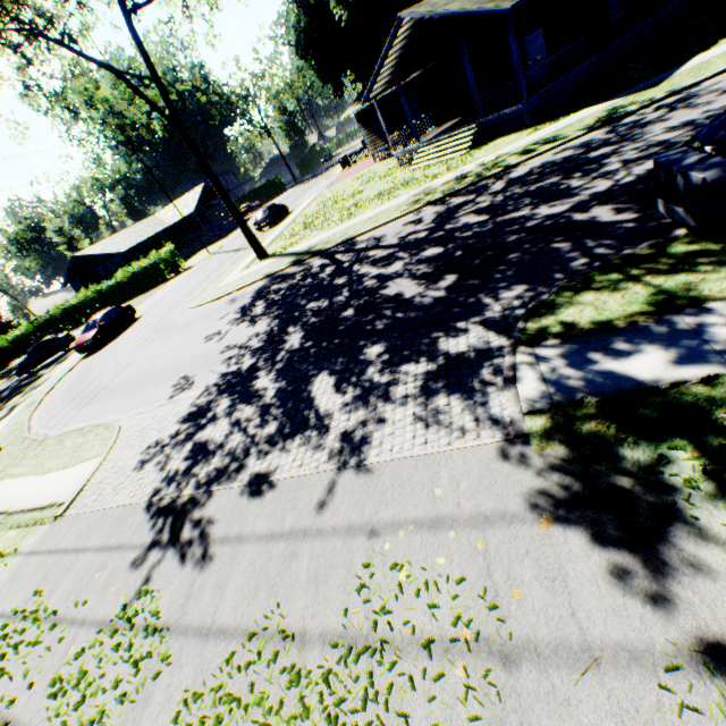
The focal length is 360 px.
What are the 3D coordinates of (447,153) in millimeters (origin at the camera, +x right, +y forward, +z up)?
(4634, 19906, 11477)

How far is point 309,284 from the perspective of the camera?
13.6m

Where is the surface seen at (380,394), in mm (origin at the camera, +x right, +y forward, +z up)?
(304, 6273, -539)

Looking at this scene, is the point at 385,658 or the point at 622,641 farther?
the point at 385,658

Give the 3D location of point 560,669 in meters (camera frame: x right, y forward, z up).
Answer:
(1.49, 2.74, -2.32)

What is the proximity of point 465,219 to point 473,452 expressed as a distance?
8907 millimetres

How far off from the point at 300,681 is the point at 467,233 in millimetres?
10238

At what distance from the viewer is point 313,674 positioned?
3.47 metres

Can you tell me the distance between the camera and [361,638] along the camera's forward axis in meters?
3.53

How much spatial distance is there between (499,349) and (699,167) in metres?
3.67

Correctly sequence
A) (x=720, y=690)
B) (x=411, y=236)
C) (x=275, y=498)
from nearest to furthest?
(x=720, y=690) < (x=275, y=498) < (x=411, y=236)

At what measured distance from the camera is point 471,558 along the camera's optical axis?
3631mm

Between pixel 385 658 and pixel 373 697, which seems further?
pixel 385 658

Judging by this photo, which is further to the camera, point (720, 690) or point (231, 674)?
point (231, 674)

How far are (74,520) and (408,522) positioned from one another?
25.9ft

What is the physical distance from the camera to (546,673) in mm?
2762

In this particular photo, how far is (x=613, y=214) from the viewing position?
7.50m

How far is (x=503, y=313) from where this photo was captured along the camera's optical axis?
6.54 metres

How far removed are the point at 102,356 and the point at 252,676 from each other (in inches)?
909

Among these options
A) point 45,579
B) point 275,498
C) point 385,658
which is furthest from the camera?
point 45,579

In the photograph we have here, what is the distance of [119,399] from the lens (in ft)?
43.6

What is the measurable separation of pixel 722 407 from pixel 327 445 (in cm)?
485

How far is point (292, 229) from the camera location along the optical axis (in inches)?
1037
